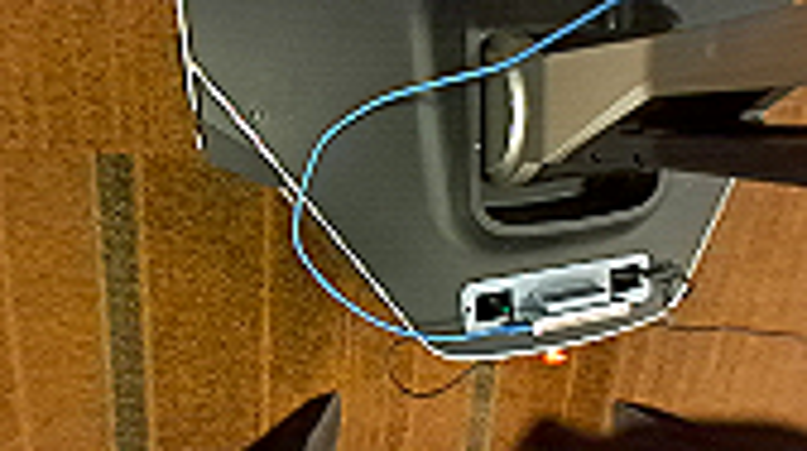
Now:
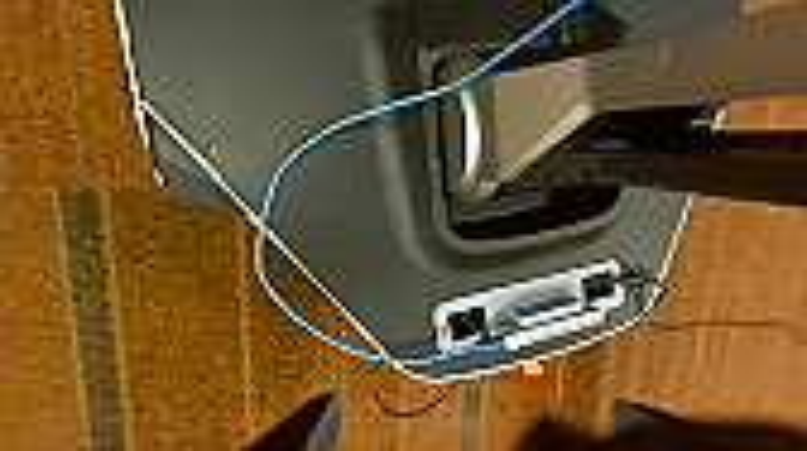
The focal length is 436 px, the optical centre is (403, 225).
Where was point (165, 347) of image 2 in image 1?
[188, 313]
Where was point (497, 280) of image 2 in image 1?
[526, 265]
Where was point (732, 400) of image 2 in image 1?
[743, 407]
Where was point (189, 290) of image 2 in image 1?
[214, 259]
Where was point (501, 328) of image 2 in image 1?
[526, 313]
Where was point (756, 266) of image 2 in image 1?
[779, 274]
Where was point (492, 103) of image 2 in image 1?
[542, 83]
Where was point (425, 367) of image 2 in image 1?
[448, 344]
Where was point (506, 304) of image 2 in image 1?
[535, 289]
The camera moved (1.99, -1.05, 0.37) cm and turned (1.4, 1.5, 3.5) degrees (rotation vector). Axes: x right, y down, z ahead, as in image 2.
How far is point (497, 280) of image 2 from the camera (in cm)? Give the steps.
Match in image 1: (526, 265)
Lens distortion: small
Corrected for the turn = (526, 265) rotated by (-1.4, -1.5, -3.5) degrees = (517, 268)
Disparity in x = 517 − 497 = 20 px
Pixels from centre = 517 − 403 = 114 px
Depth = (focal length × move right − pixels from centre × move ahead) ÷ disparity = (436 × 1.99 − 114 × 0.37) ÷ 20 = (867.64 − 42.18) ÷ 20 = 825.46 ÷ 20 = 41.3 cm
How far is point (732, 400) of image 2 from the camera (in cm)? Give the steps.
Match in image 1: (743, 407)
Lens distortion: small
Corrected for the turn = (743, 407) rotated by (-1.4, -1.5, -3.5) degrees = (739, 395)
Disparity in x = 739 − 732 = 7 px, too small to triangulate
Depth ≈ 106.3 cm
